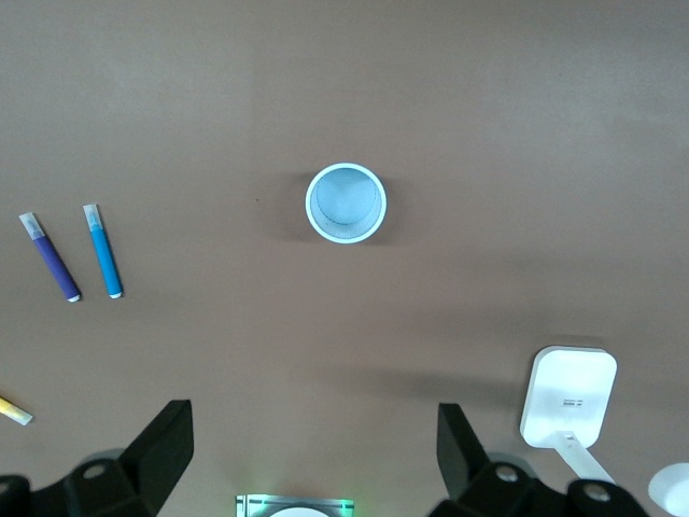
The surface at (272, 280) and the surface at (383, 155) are 23 cm apart.
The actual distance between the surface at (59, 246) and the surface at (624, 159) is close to 78 cm.
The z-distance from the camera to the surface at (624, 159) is 55 cm.
